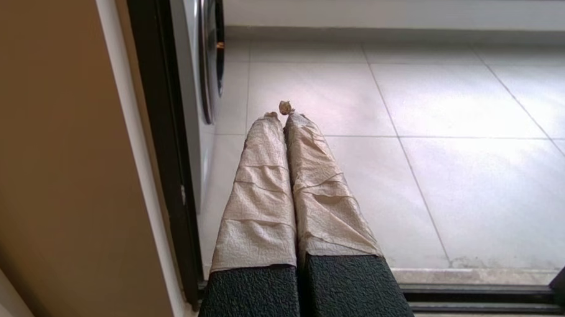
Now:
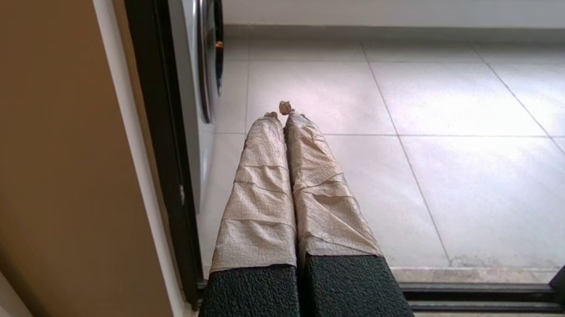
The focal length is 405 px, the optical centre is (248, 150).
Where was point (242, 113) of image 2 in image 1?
[243, 114]
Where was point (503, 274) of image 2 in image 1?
[504, 276]
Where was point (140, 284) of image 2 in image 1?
[140, 284]
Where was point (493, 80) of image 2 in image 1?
[493, 82]
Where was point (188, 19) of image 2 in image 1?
[189, 20]
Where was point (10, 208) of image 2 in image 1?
[11, 208]
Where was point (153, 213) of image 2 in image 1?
[154, 213]
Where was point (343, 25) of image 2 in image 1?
[343, 27]
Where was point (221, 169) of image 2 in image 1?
[221, 169]
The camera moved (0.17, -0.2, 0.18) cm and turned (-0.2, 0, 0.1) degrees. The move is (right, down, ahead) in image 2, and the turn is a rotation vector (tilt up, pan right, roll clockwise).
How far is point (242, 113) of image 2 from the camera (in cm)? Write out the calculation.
Same point in image 1: (243, 114)
Lens distortion: small
Corrected for the turn = (243, 114) rotated by (0.2, 0, -0.1) degrees = (243, 113)
Parallax in x = 243 − 242 = 1 px, too small to triangulate
Estimated depth ≈ 162.7 cm
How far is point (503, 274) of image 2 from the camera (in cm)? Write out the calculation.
Same point in image 1: (504, 276)
Lens distortion: small
Corrected for the turn = (504, 276) rotated by (0.2, 0, -0.1) degrees = (504, 274)
Parallax in x = 504 − 503 = 1 px, too small to triangulate
Estimated depth ≈ 109.7 cm
